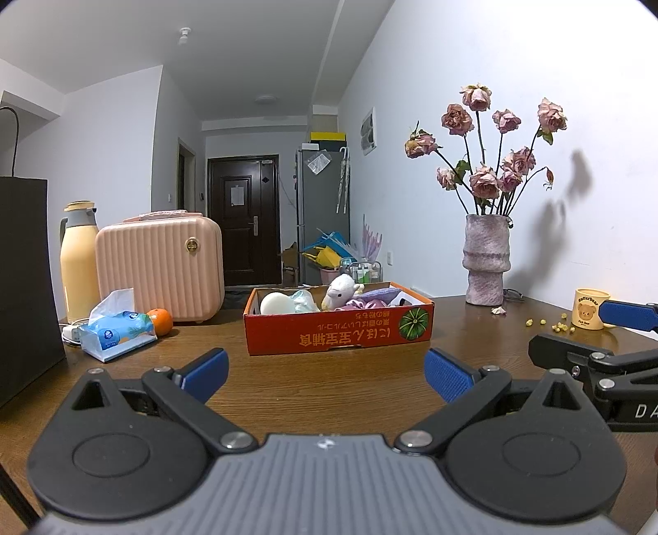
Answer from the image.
Pixel column 324, row 347 appears at a camera distance of 50.5 cm.
Between pixel column 183, row 75 and pixel column 117, row 229, the one that comes first in depth is pixel column 117, row 229.
From the viewpoint of this photo, pixel column 84, row 332 is 42.2 cm away.
Pixel column 379, row 412 has a depth from the camera of 32.2 cm.
As the crow flies, pixel column 379, row 412 to pixel column 183, row 75 is 370.5 cm.
The camera is separated from pixel column 86, row 213 by 59.1 cm.
The camera is separated from pixel column 373, row 205 by 248.9 cm.
Between pixel column 324, row 347 and pixel column 373, row 205, the distance is 213.8 cm.
